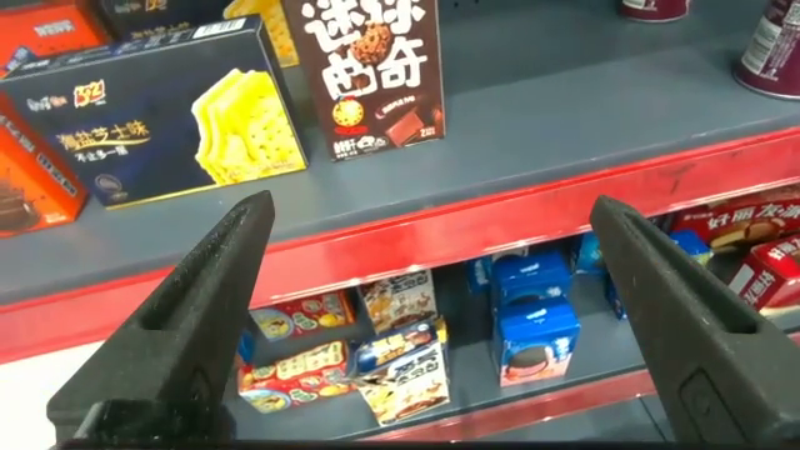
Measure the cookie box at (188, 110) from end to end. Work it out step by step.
Physical size ≈ 15.9 cm
Opposite edges: (45, 140), (285, 90)
Size in pixels = √((285 - 45)² + (140 - 90)²) = 245 px
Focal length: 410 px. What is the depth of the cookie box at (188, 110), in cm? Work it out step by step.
Depth = focal length · physical size / size in pixels = 410 · 15.9 / 245 = 26.6 cm
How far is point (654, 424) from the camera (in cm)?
73.0
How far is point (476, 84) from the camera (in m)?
0.37
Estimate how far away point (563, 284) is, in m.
0.54
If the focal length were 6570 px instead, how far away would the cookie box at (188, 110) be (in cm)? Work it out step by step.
Depth = focal length · physical size / size in pixels = 6570 · 15.9 / 245 = 426.4 cm
